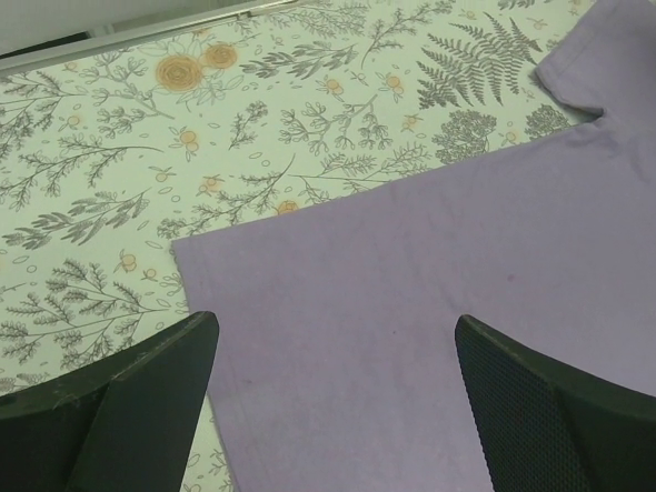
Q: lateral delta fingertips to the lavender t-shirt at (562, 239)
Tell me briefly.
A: 0.200 metres right, roughly.
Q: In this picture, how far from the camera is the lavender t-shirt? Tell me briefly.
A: It's about 0.385 metres away.
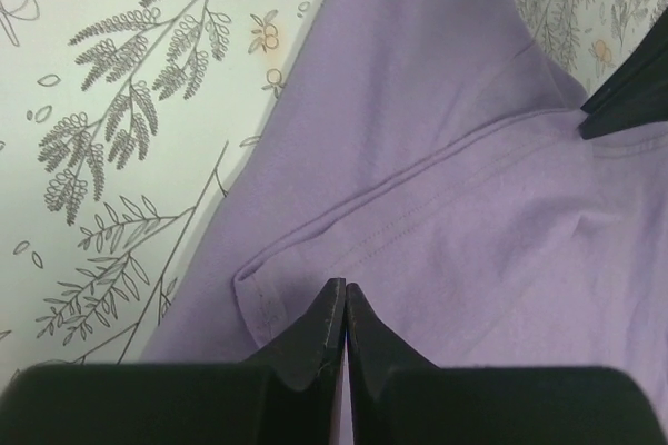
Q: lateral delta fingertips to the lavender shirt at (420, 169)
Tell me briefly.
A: 0.033 metres right, roughly.
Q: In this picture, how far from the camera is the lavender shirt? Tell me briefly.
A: It's about 0.187 metres away.
